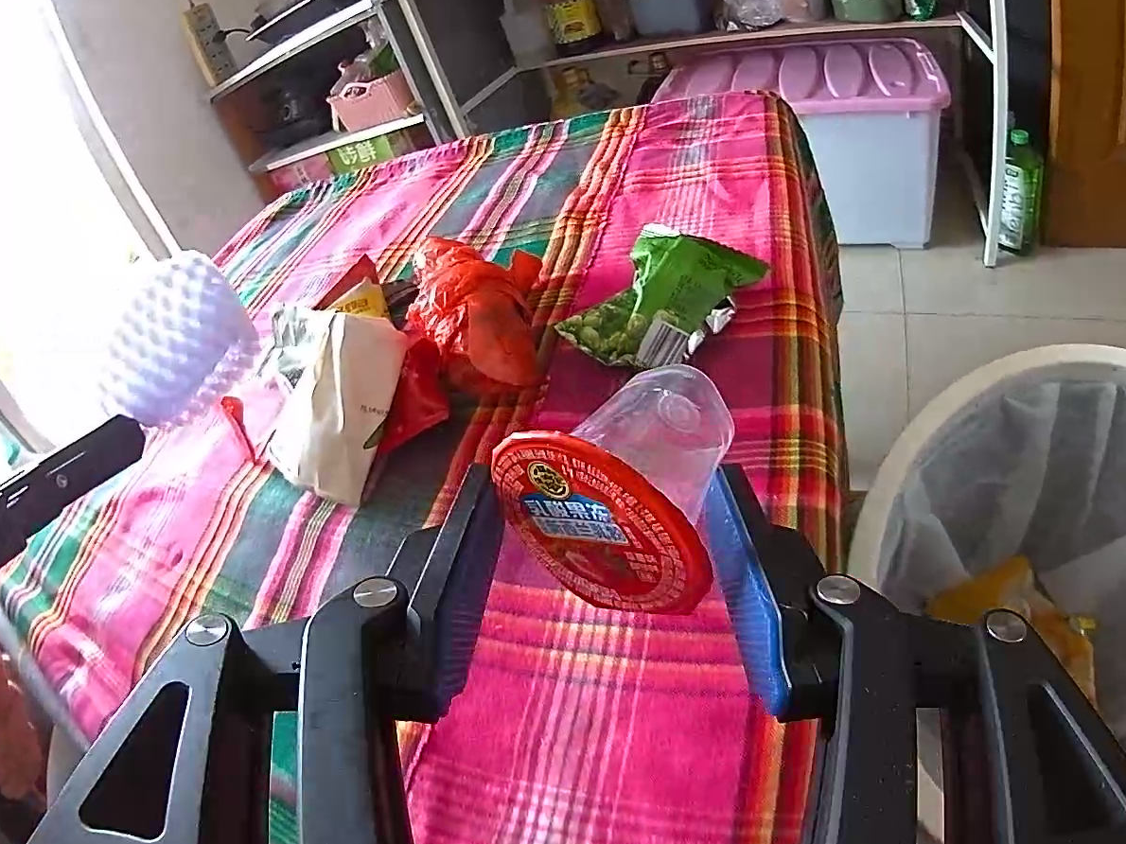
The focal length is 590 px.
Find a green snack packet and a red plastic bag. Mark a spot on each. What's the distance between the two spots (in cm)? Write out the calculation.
Green snack packet: pixel (685, 274), depth ≈ 23.8 cm
Red plastic bag: pixel (469, 308), depth ≈ 23.0 cm
Difference across the image ≈ 8.8 cm
Depth difference = 23.8 - 23.0 = 0.8 cm
Straight-line distance = √(difference across the image² + depth difference²) = √(8.8² + 0.8²) = 8.8 cm
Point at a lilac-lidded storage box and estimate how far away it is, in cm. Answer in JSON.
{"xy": [869, 103], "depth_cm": 81.1}
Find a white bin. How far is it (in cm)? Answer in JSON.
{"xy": [1089, 504], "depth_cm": 24.1}
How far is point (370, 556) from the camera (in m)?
0.21
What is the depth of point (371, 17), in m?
1.03
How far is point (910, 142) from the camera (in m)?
0.83
